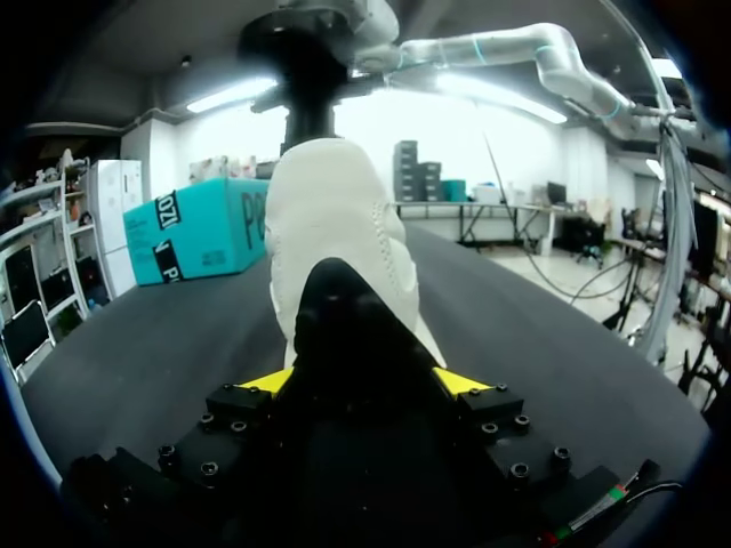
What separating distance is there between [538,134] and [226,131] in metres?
4.957

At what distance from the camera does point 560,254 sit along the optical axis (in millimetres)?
3001

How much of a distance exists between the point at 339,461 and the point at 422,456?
1.32 inches

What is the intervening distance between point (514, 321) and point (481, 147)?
3630 mm

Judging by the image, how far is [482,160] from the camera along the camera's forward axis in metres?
2.885

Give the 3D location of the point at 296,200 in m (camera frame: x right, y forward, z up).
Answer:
(-0.034, 0.110, 0.039)

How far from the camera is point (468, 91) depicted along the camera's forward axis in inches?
99.42

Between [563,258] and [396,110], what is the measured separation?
10.723 ft

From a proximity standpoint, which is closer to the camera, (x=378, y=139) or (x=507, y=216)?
(x=378, y=139)

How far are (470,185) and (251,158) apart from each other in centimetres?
304.7

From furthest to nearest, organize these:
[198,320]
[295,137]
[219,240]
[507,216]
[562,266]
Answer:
[507,216]
[562,266]
[219,240]
[198,320]
[295,137]

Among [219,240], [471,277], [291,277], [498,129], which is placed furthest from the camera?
[498,129]

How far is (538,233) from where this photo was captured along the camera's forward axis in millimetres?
3263

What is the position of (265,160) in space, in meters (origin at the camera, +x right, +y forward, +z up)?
(-1.355, 2.759, 1.611)

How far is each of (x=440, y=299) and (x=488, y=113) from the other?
392.7 cm

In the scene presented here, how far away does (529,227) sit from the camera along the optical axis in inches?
129.31

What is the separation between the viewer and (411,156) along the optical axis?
2.525 metres

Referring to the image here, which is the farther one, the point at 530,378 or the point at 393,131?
the point at 393,131

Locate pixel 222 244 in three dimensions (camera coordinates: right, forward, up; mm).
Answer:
(-229, 332, 56)

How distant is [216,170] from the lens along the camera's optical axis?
2.711 meters

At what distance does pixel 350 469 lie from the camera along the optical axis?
0.077m

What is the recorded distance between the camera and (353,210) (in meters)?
0.109

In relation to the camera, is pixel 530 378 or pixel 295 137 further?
pixel 295 137
